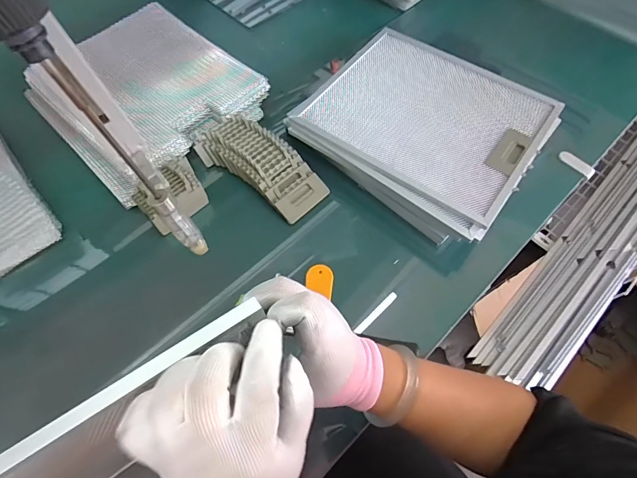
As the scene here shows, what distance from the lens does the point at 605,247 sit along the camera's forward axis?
73.2cm

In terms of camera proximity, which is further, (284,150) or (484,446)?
(284,150)

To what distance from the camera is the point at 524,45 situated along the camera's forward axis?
0.940 metres

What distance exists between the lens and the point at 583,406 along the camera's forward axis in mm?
988

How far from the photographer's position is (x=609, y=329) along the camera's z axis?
38.31 inches

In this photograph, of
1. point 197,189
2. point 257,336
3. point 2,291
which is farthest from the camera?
point 2,291

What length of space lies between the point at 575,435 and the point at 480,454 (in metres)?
0.085

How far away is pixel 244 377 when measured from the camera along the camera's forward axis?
215 millimetres

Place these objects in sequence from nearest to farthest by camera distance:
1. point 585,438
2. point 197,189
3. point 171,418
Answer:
point 171,418 < point 585,438 < point 197,189

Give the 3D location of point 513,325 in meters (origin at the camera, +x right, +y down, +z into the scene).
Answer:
(0.355, 0.157, 0.687)

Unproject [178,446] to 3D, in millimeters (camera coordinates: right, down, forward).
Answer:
(-74, 110, 206)

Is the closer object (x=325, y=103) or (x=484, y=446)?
(x=484, y=446)

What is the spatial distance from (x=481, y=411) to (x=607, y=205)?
2.244 feet

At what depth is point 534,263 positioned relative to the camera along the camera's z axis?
77.4cm

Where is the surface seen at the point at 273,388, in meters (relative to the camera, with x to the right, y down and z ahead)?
(-0.025, 0.082, 0.213)

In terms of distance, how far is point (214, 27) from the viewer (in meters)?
0.825

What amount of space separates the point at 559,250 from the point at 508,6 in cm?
61.6

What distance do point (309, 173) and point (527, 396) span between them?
41.5 centimetres

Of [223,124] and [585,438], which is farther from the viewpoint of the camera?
[223,124]

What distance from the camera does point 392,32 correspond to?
26.77 inches

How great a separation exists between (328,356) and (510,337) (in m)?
0.518

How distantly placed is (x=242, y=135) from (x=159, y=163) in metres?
0.134

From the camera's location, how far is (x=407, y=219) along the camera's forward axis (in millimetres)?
584
